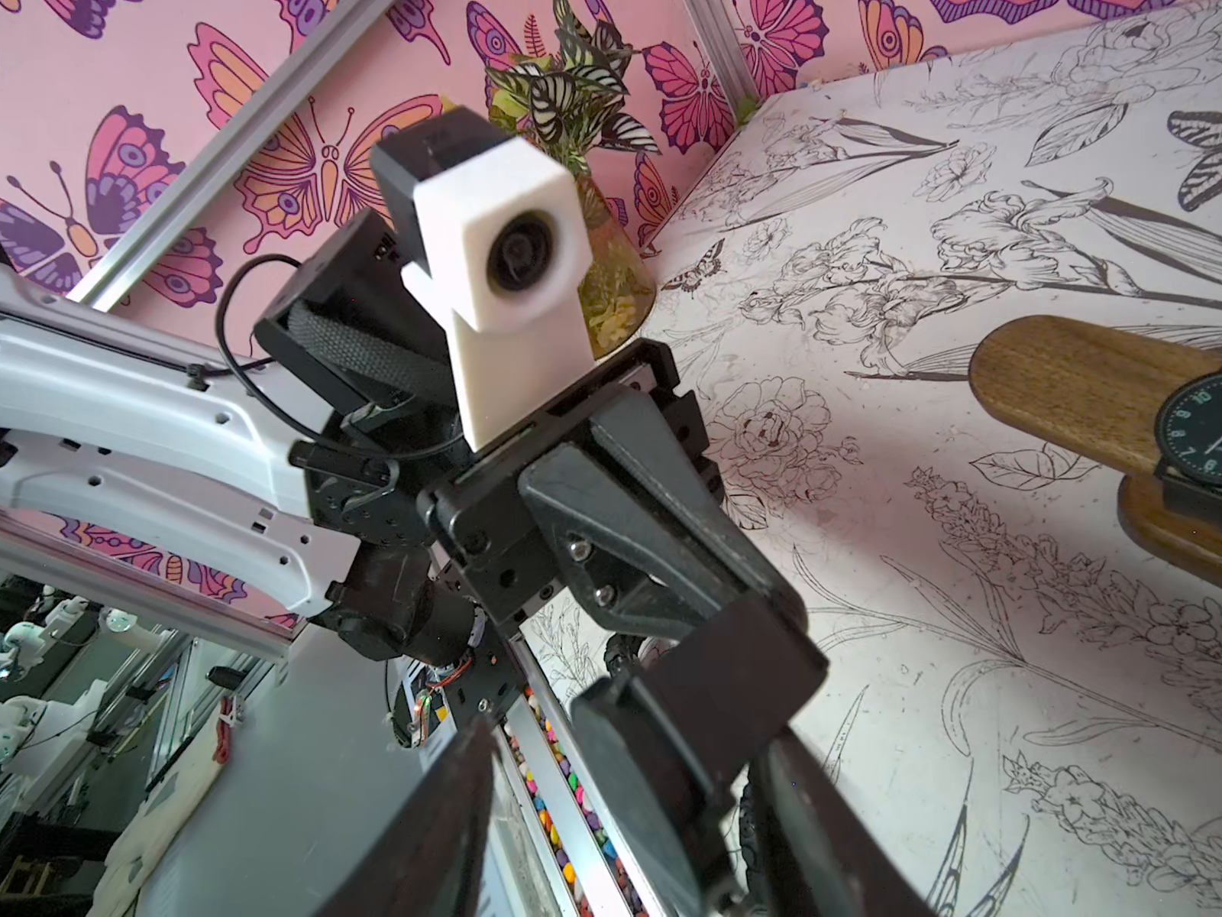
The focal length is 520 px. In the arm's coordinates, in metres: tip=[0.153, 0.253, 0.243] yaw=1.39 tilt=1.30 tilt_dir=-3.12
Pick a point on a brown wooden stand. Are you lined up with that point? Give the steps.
Brown wooden stand: at (1072, 380)
Going straight down, the gripper lands at: (622, 744)
Error right in the picture ≈ 0.138 m
Error up in the picture ≈ 0.151 m
Picture right, in the arm's axes = (cos(yaw), sin(yaw)) = (cos(1.39), sin(1.39)) = (0.180, 0.984)
Picture up, in the arm's axes = (-sin(yaw), cos(yaw)) = (-0.984, 0.180)
Move = error right × picture right + error up × picture up = 0.138 × (0.180, 0.984) + 0.151 × (-0.984, 0.180) = (-0.124, 0.163) m
Target = tip + move = (0.153, 0.253) + (-0.124, 0.163) = (0.029, 0.416) m
Length of the move = √((-0.124)² + 0.163²) = 0.205 m
Lined up (within 0.02 m)? 0.205 ≥ 0.02, so no
